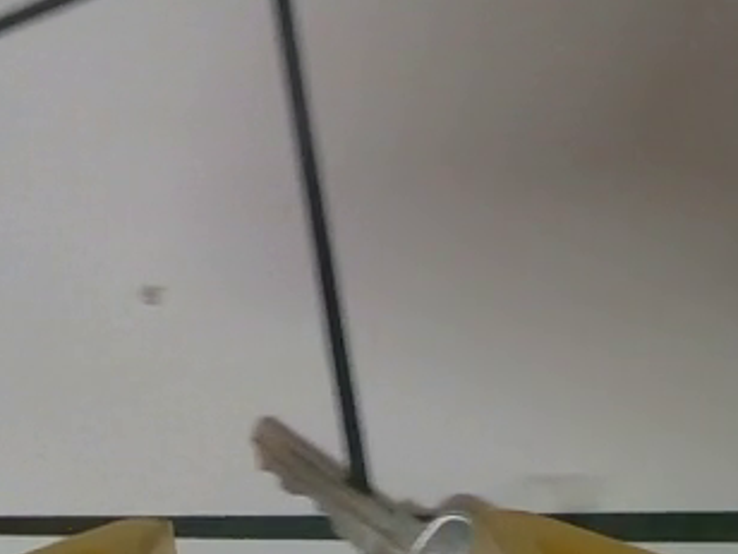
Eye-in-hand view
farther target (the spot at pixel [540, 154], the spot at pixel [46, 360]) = spot at pixel [46, 360]
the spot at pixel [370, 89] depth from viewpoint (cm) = 15
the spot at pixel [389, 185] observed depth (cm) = 14
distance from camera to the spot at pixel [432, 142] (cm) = 14
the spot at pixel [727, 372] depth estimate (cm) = 12
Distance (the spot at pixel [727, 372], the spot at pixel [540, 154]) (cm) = 4
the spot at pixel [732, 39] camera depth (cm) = 12
